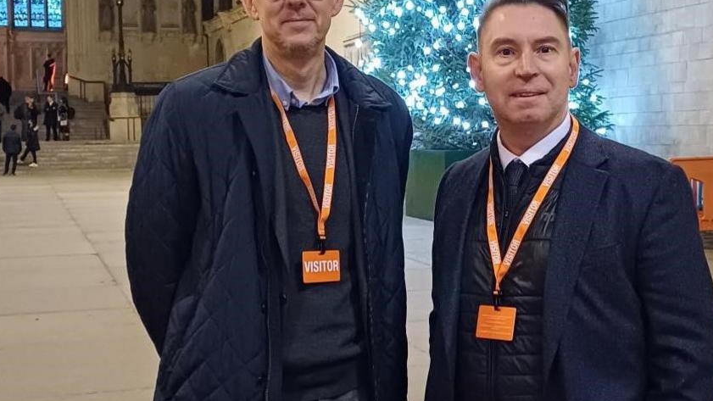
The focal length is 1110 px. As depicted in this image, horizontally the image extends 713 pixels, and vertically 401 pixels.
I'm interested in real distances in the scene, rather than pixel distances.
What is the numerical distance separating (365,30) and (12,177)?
54.3ft

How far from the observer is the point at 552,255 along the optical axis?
7.02 feet

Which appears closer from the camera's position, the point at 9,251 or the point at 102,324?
the point at 102,324

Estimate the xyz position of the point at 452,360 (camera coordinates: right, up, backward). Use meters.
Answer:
(0.19, -0.33, -2.23)

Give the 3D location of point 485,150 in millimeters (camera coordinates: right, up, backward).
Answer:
(291, 113, -2491)

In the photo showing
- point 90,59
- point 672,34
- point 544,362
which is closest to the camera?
point 544,362

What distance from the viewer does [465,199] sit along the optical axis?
92.1 inches

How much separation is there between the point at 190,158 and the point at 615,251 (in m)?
0.90

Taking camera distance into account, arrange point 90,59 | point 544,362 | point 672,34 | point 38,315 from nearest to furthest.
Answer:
point 544,362, point 38,315, point 672,34, point 90,59

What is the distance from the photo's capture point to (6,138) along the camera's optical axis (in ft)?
100

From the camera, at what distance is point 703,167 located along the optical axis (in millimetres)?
11767

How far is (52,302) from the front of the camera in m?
9.07

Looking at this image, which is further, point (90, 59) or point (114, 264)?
point (90, 59)

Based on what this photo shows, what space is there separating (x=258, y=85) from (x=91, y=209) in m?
16.9

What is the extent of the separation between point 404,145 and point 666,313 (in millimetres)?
792

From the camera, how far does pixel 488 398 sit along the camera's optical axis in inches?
86.3

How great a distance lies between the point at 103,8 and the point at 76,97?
12.0ft

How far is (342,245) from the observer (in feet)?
7.77

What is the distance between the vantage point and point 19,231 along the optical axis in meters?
15.2

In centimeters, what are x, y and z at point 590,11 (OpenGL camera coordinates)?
(322, 261, -1515)

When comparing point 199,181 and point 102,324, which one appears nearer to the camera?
point 199,181

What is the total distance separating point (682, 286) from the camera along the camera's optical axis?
6.88 ft

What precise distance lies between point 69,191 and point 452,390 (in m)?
23.0
